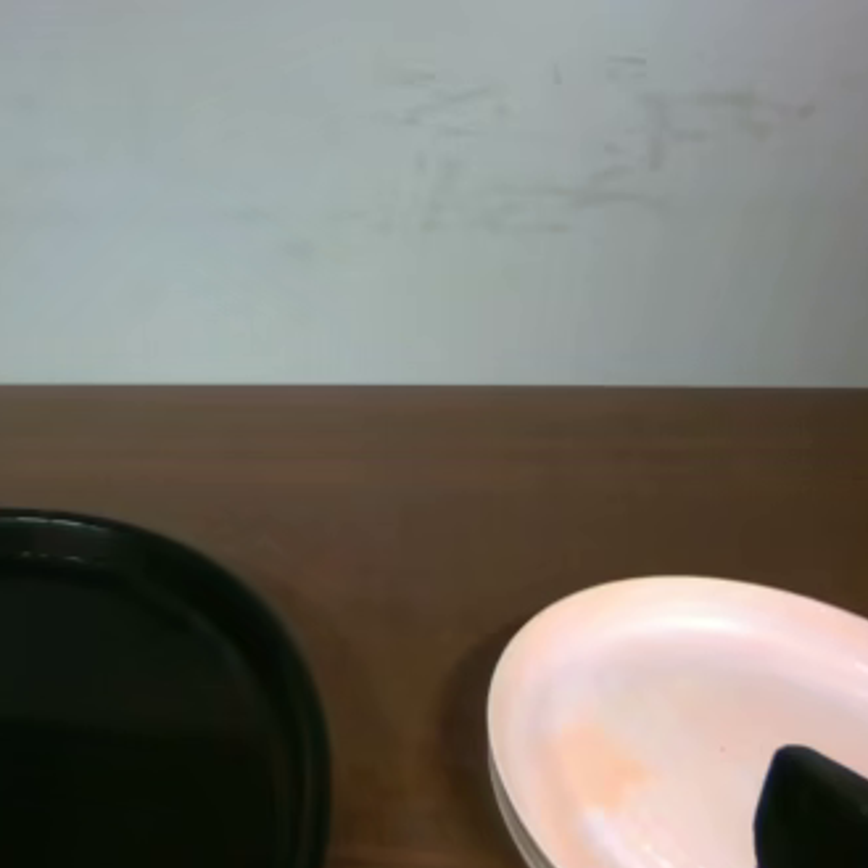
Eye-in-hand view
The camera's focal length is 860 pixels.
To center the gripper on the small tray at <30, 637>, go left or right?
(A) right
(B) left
B
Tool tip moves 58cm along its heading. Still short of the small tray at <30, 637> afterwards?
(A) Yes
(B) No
B
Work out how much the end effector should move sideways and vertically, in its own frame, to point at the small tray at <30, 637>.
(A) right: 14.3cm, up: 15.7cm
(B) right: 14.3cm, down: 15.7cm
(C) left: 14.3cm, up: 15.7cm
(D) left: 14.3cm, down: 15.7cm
D
